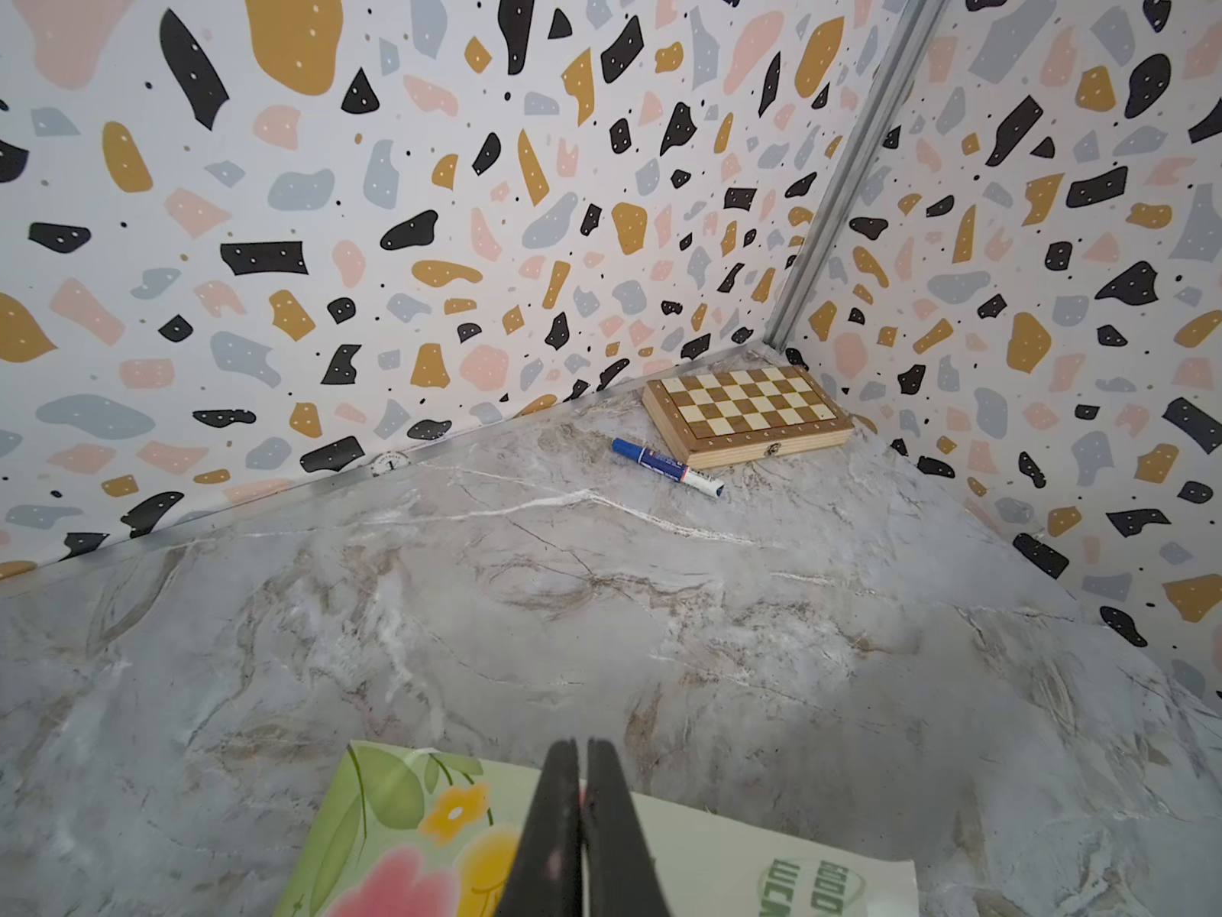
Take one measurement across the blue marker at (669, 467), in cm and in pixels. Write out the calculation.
True size ≈ 12.8 cm
Opposite edges: (613, 442), (721, 490)
Apparent size = √((721 - 613)² + (490 - 442)²) = 118 px
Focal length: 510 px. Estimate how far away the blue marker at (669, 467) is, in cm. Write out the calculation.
Depth = focal length · true size / apparent size = 510 · 12.8 / 118 = 55.3 cm
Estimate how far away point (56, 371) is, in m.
0.345
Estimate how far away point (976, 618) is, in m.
0.519
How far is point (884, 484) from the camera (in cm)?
62.5
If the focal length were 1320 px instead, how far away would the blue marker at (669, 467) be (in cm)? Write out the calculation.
Depth = focal length · true size / apparent size = 1320 · 12.8 / 118 = 143.2 cm
